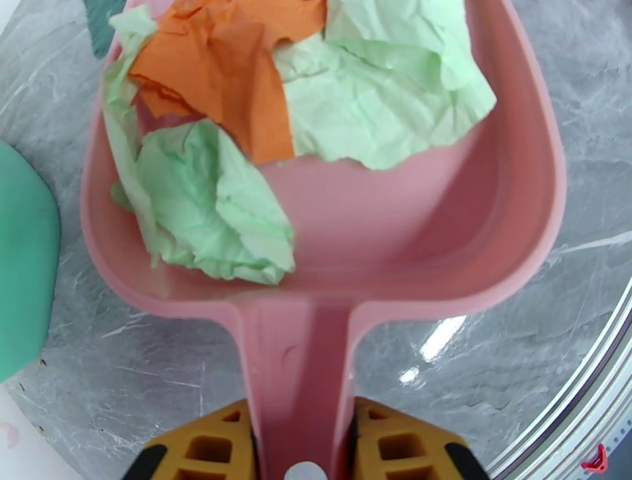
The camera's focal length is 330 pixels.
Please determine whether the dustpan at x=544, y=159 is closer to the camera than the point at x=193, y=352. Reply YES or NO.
YES.
